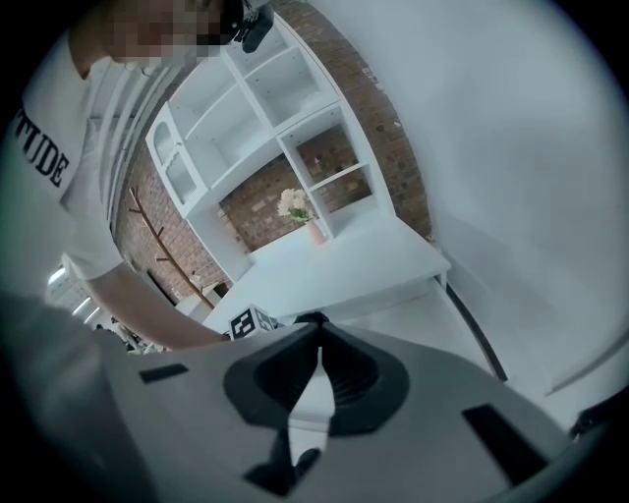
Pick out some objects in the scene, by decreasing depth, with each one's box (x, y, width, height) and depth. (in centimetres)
pink vase: [306, 220, 20, 26]; 70.3 cm
white flower bouquet: [278, 189, 36, 33]; 57.5 cm

